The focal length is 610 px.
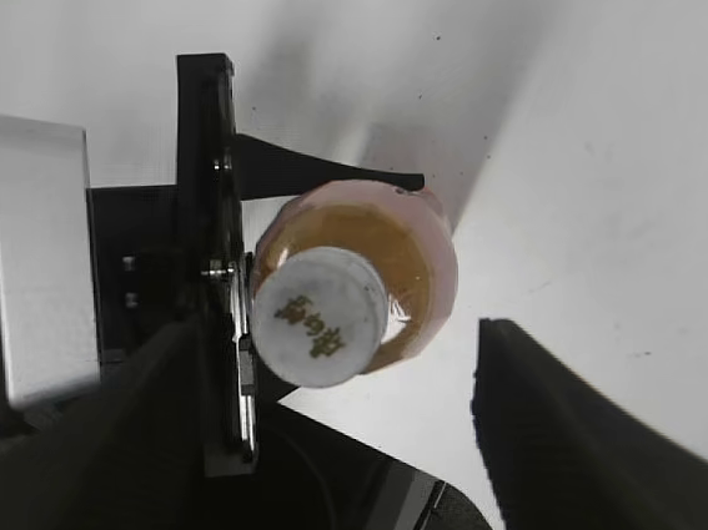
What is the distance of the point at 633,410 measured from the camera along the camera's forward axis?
340 mm

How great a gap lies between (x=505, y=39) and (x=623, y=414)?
266 millimetres

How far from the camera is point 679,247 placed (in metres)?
0.318

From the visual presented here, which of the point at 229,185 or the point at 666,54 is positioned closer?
the point at 229,185

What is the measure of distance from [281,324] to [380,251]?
0.044m

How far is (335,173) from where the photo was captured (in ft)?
0.683

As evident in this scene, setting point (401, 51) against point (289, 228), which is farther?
point (401, 51)

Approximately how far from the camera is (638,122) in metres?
0.309

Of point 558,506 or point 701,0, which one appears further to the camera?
point 701,0

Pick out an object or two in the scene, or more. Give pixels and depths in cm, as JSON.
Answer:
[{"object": "cap", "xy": [319, 318], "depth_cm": 12.0}]

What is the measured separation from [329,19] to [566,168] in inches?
5.83

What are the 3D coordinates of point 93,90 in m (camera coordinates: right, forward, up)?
(-0.152, 0.353, 0.102)

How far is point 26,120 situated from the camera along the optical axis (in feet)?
0.473

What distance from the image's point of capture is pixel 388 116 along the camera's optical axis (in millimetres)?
329

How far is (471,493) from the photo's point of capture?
366 millimetres

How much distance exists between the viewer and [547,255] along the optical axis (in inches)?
12.99

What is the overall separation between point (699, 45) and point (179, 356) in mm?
300

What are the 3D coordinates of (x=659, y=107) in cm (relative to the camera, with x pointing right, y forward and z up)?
(15.2, 30.6, 7.8)
